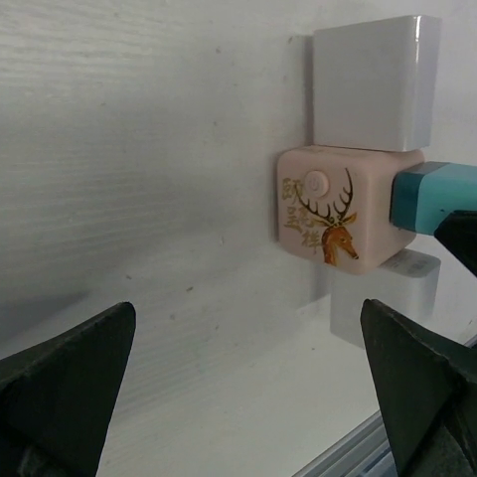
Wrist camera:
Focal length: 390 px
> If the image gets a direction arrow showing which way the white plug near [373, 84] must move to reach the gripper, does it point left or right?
Left
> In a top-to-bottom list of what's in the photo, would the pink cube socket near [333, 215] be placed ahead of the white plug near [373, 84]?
No
